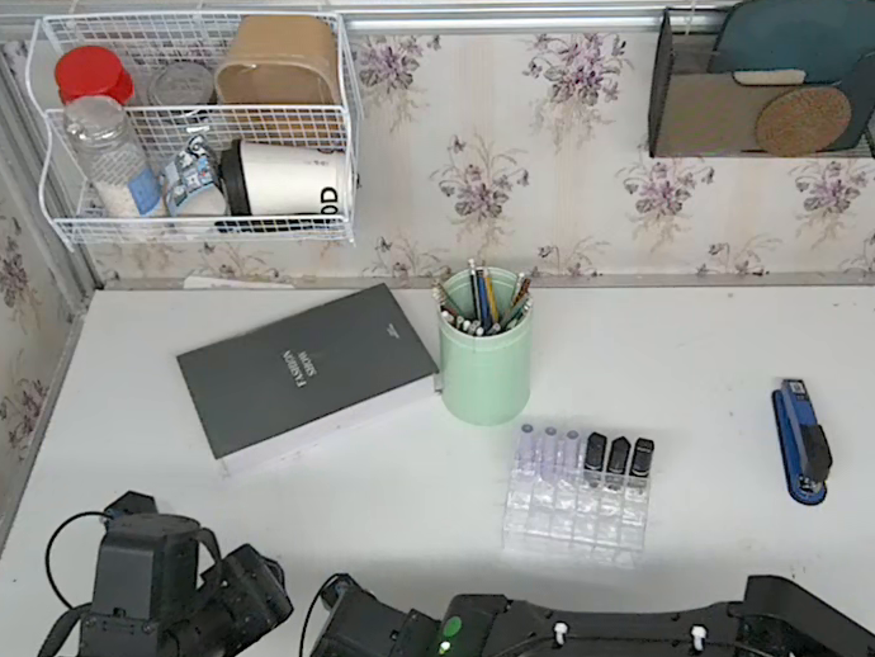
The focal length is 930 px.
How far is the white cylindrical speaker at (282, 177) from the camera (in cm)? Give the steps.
True size ≈ 12.6 cm
Endpoints: (218, 177), (346, 177)
Apparent size = 346 - 218 = 128 px
Depth = focal length × true size / apparent size = 930 × 12.6 / 128 = 91.5 cm
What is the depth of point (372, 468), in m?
1.033
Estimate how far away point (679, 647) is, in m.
0.533
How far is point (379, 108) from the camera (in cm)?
108.7
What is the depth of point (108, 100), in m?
0.881
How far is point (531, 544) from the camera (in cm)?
97.3
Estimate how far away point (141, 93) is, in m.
0.959
